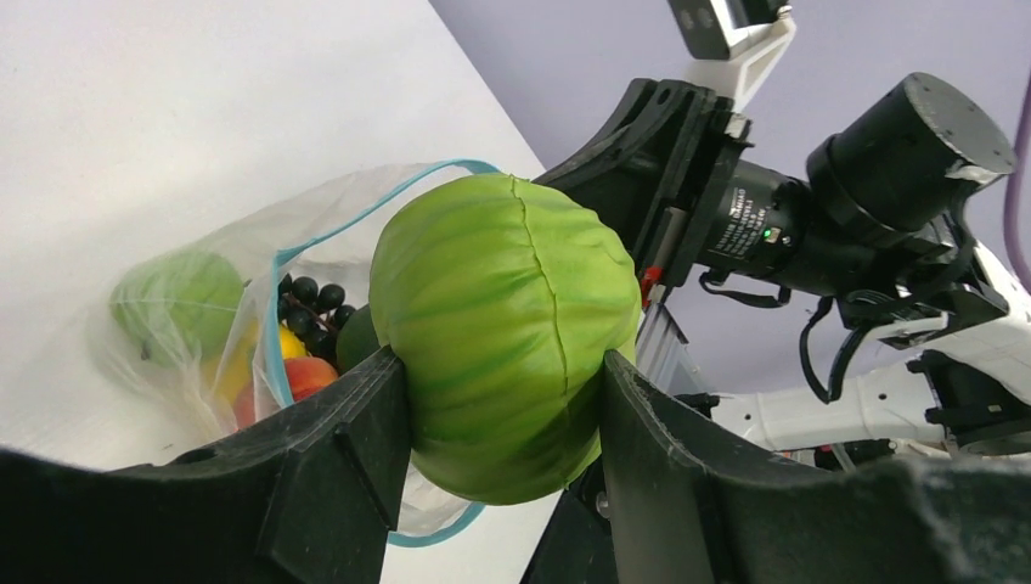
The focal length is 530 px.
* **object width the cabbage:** 62 mm.
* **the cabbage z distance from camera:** 119 mm.
